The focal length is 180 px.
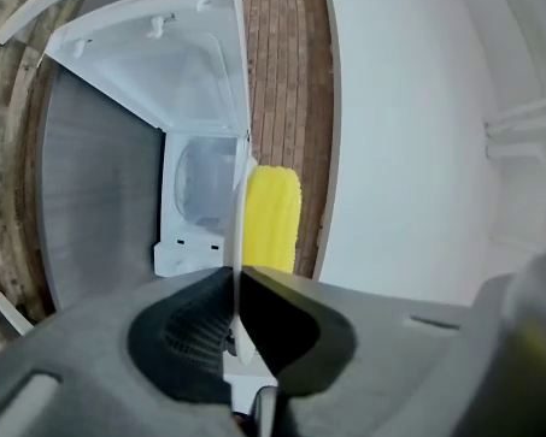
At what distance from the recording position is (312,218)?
1.01 metres

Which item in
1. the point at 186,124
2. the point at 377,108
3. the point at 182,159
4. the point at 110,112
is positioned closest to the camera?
the point at 110,112

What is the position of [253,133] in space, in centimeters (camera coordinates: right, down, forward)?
(-9.0, -44.0, 86.4)

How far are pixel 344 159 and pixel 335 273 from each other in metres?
0.58

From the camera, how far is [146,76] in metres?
0.15

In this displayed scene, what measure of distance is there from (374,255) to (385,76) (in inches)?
37.56

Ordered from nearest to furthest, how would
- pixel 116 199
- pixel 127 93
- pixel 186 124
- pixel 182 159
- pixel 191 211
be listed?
pixel 127 93
pixel 116 199
pixel 186 124
pixel 182 159
pixel 191 211

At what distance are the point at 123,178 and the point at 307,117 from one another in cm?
89.3

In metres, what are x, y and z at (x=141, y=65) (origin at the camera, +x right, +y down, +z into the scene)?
(-0.152, -0.179, 0.131)

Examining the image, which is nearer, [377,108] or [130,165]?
[130,165]

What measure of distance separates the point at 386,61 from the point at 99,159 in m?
1.30

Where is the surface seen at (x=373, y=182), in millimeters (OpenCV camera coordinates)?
(502, -162, 865)

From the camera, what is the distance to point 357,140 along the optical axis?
0.80 m

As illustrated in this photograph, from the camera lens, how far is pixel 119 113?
0.23 metres

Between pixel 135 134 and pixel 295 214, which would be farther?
pixel 135 134

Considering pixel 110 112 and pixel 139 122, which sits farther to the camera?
pixel 139 122

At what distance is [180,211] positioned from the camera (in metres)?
0.49

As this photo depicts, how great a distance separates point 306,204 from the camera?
38.80 inches

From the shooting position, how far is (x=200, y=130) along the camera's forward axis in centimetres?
39.1

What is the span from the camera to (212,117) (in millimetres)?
317

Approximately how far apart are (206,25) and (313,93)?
945 mm

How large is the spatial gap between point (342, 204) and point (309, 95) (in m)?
0.59

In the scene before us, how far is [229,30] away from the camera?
10.3cm
